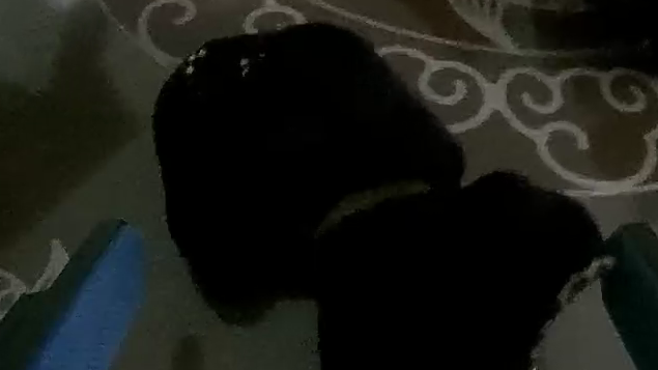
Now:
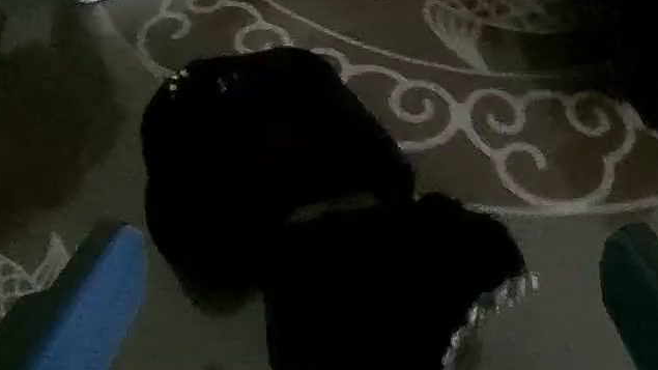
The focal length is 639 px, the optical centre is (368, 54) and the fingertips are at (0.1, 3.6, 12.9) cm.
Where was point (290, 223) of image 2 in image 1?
[332, 217]
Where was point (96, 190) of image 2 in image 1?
[94, 188]
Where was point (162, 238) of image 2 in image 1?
[182, 241]
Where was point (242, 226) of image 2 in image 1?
[273, 222]
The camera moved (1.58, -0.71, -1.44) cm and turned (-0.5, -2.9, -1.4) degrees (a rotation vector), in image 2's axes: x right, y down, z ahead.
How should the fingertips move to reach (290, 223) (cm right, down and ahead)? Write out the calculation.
Match in image 1: (332, 217)
Lens distortion: small
Without the rotation = (332, 217) rotated by (0.5, 2.9, 1.4) degrees = (361, 210)
Shift in x = 361 - 290 = 71 px
Pixels from centre = 361 - 368 = -7 px
Depth = (focal length * move right - pixels from centre * move ahead) / shift = (639 * 1.58 - (-7) * (-1.44)) / 71 = (1009.62 - 10.08) / 71 = 999.54 / 71 = 14.1 cm
Right of the camera: about -1.8 cm
Down from the camera: about 3.9 cm
Offset = (right, down, depth) - fingertips = (-1.8, 3.9, 14.1) - (0.1, 3.6, 12.9) = (-1.9, 0.3, 1.2) cm
Between the fingers? maybe
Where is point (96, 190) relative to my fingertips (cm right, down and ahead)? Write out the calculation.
Match in image 1: (94, 188)
Lens distortion: too large to triangulate
Depth: about 16.3 cm
Right of the camera: about -7.5 cm
Down from the camera: about 3.8 cm
Offset = (right, down, depth) - fingertips = (-7.5, 3.8, 16.3) - (0.1, 3.6, 12.9) = (-7.6, 0.2, 3.4) cm
Between the fingers? no
